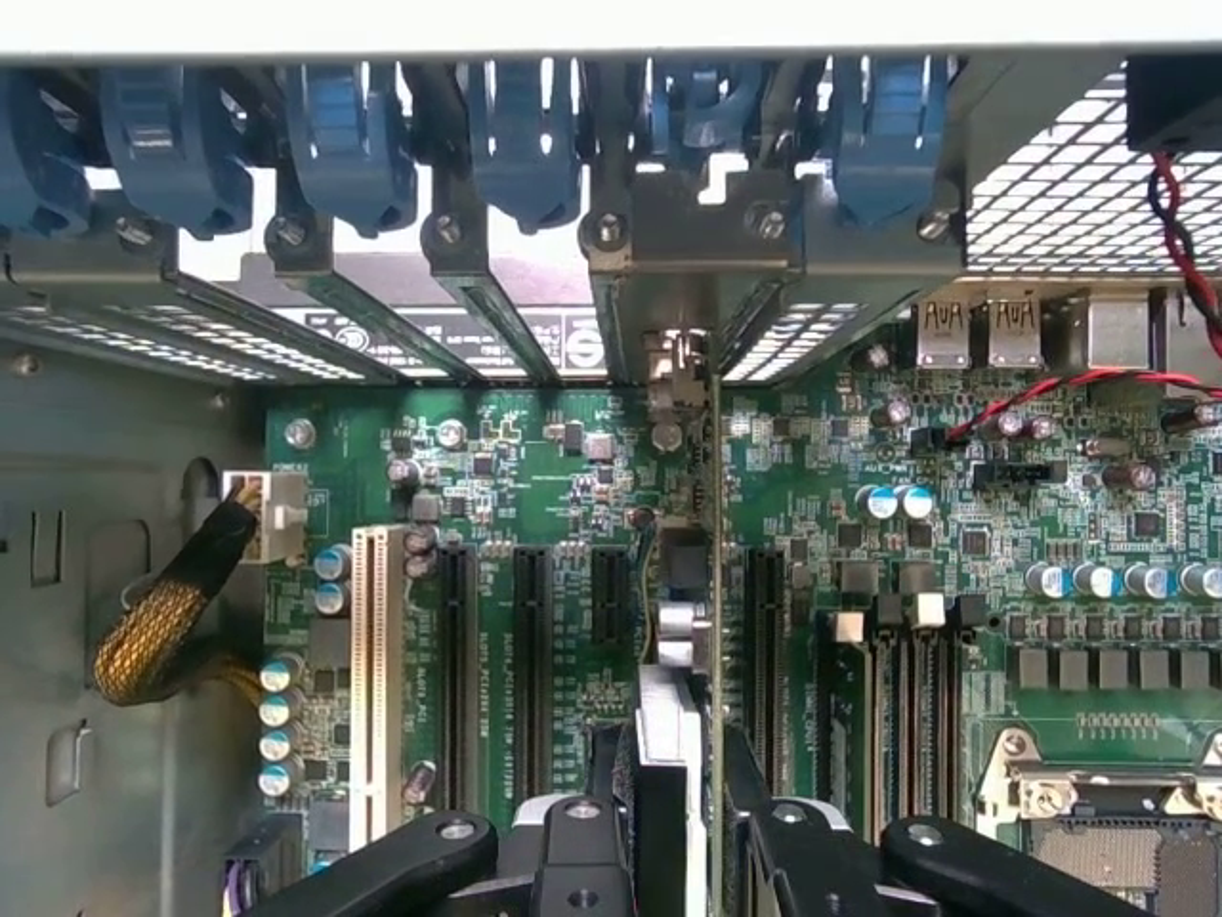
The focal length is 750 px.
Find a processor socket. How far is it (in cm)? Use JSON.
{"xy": [1117, 839], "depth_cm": 19.7}
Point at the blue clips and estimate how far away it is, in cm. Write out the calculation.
Position in the image: (527, 144)
Edge pixels: (471, 149), (572, 143)
Span in the image = √((572 − 471)² + (149 − 143)²) = 101 px
True span ≈ 1.1 cm
Distance = focal length × true span ÷ span in the image = 750 × 1.1 ÷ 101 = 8.2 cm
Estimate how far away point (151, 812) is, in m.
0.170
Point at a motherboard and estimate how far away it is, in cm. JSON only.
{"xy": [516, 480], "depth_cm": 20.6}
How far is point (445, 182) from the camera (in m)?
0.093
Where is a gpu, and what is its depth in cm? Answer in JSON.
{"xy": [694, 575], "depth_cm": 14.4}
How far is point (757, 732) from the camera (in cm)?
20.1
